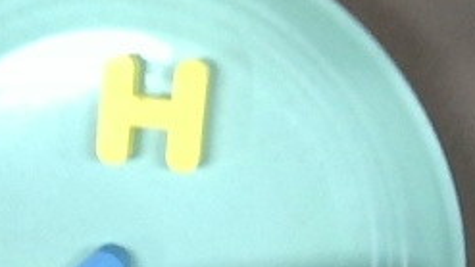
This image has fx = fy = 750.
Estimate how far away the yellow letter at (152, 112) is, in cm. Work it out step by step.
Real size ~ 3.0 cm
Endpoints: (100, 108), (204, 117)
Size in the image = sqrt((204 - 100)**2 + (117 - 108)**2) = 104 px
Depth = focal length * real size / size in the image = 750 * 3.0 / 104 = 21.6 cm
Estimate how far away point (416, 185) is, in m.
0.192
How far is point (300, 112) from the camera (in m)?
0.206
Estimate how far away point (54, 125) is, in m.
0.224
